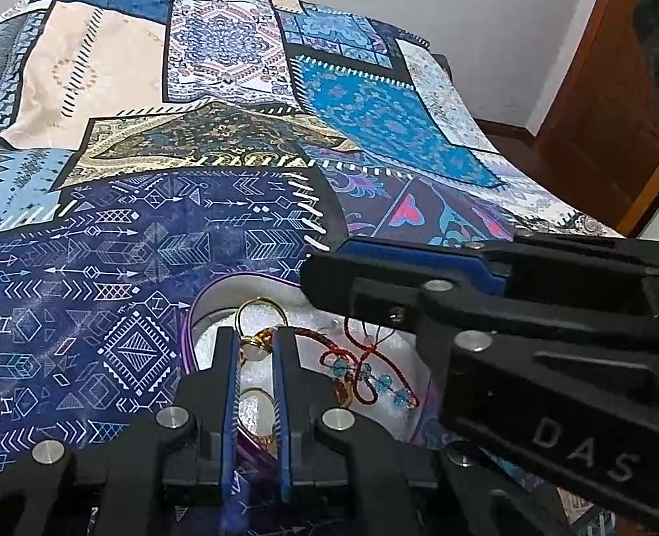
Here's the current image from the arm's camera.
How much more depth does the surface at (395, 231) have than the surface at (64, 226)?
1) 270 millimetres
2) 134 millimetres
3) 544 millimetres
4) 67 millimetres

4

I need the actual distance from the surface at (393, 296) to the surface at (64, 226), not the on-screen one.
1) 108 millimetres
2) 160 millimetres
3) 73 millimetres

2

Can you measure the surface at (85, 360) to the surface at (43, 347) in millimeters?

20 millimetres

